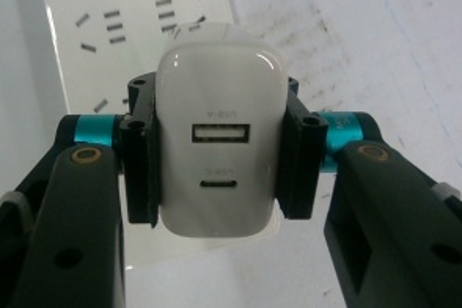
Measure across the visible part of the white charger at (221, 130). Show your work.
Real span ≈ 3.2 cm
Edge pixels: (161, 130), (280, 130)
Span in pixels = 280 − 161 = 119 px
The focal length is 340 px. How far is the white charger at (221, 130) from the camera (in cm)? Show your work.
Distance from the camera = focal length × real span / span in pixels = 340 × 3.2 / 119 = 9.1 cm
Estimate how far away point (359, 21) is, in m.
0.191
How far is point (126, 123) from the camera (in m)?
0.084
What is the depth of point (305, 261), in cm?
18.6
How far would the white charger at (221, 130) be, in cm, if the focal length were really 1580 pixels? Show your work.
Distance from the camera = focal length × real span / span in pixels = 1580 × 3.2 / 119 = 42.5 cm
